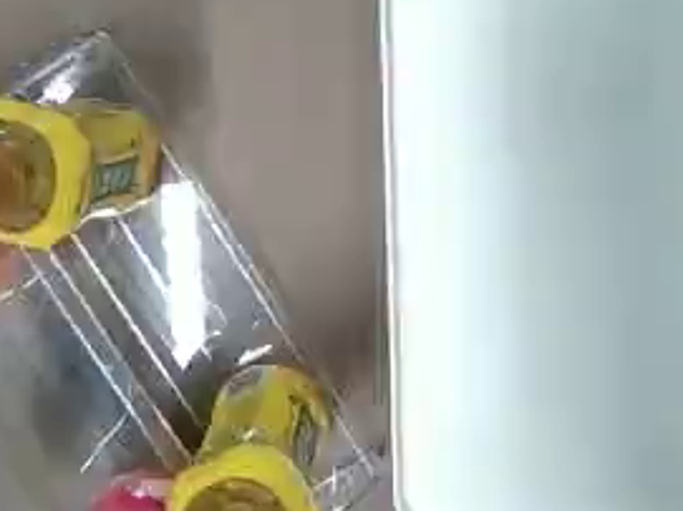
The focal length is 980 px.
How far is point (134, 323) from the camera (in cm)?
60.7
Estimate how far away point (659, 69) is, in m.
0.580
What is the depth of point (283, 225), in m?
0.597
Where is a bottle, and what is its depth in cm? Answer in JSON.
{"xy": [23, 169], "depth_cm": 39.5}
